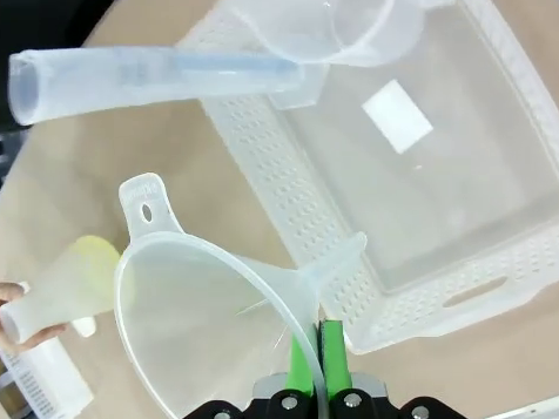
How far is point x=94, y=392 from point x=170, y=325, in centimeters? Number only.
69.5
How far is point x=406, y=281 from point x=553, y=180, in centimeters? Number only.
15.5
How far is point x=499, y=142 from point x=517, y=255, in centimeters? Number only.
8.9
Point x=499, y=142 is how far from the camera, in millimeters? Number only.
295
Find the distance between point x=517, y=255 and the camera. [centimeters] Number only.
29.2
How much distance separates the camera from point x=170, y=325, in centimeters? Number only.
17.8
